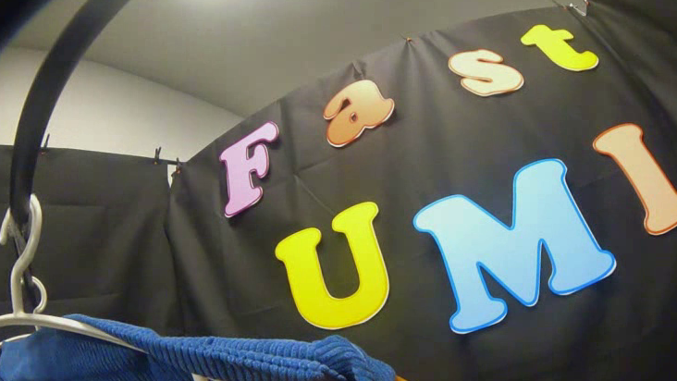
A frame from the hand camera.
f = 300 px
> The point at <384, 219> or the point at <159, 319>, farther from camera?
The point at <159, 319>
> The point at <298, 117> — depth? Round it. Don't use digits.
Ninety-six centimetres
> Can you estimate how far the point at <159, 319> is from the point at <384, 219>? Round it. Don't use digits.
Eighty centimetres
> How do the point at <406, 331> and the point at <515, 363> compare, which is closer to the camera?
The point at <515, 363>
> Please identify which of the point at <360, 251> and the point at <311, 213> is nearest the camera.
The point at <360, 251>
